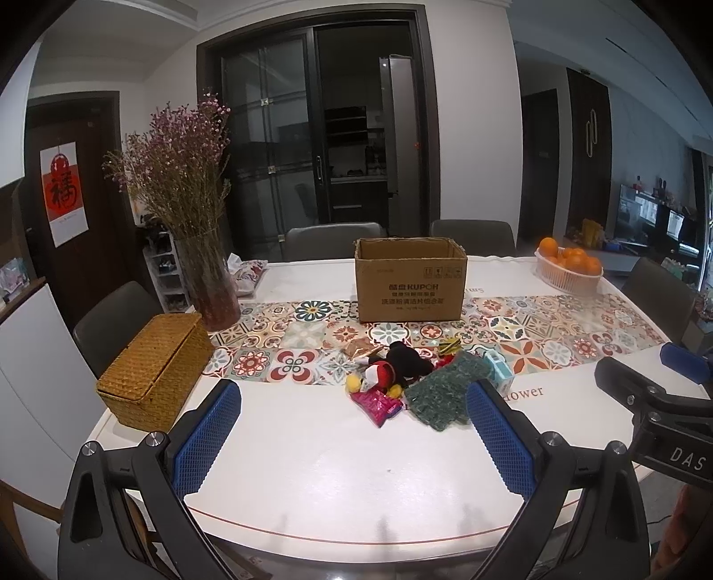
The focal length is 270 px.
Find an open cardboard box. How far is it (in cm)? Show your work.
Pixel: (410, 279)
Edges: (355, 281), (466, 278)
Size in pixels = √((466 − 355)² + (281 − 278)²) = 111 px
Actual size ≈ 23.4 cm
Distance = focal length × actual size ÷ size in pixels = 270 × 23.4 ÷ 111 = 56.9 cm
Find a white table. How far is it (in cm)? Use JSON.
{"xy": [339, 473], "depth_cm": 32.1}
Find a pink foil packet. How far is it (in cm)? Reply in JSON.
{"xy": [379, 406], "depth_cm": 39.5}
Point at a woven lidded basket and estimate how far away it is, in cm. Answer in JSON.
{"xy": [154, 373], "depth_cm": 36.9}
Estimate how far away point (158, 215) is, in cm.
47.4
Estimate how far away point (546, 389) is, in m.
0.393
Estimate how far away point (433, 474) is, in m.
0.307
